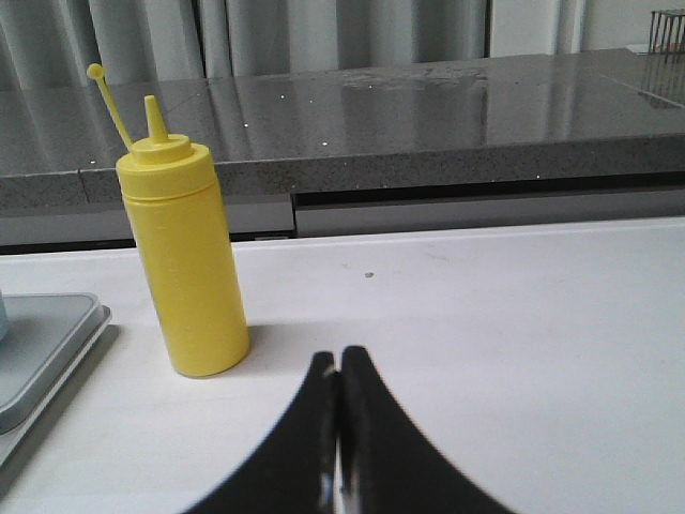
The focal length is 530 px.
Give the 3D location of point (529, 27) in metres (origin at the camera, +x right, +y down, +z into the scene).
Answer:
(0.379, -0.433, 1.060)

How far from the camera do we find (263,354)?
1.370 feet

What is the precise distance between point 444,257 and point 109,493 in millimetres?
357

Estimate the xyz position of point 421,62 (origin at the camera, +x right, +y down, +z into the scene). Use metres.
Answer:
(0.173, -0.383, 1.114)

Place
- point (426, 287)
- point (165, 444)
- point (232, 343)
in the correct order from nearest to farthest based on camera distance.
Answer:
point (165, 444)
point (232, 343)
point (426, 287)

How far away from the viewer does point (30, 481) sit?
32.3cm

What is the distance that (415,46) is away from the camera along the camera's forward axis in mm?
1092

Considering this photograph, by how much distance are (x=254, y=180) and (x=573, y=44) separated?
83.0 cm

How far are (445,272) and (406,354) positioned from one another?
131 mm

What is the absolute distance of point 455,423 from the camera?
0.342 metres

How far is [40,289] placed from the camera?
544 millimetres

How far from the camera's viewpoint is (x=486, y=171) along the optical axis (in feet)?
1.816

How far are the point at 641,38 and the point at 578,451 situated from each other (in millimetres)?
1060

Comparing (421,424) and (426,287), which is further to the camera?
(426,287)

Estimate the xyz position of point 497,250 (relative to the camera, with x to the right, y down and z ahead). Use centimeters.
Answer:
(16.3, 0.6, 54.3)

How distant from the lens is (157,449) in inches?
13.45

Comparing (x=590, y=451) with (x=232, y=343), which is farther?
(x=232, y=343)

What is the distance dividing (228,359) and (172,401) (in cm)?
4.7

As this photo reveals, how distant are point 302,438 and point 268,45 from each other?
116.0 centimetres

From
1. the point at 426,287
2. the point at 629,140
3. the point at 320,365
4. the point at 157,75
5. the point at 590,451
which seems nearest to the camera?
the point at 320,365

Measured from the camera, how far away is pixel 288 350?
0.421m

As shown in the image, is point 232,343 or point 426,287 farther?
point 426,287

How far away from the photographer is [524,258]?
523mm
